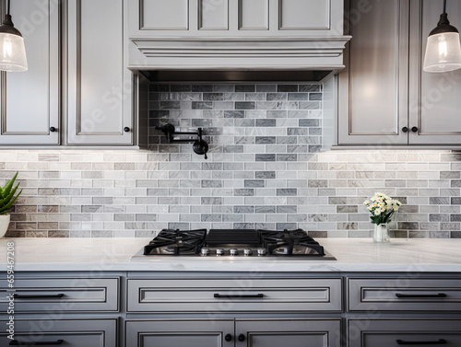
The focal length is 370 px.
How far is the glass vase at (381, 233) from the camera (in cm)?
225.0
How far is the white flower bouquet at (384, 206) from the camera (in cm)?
221.9
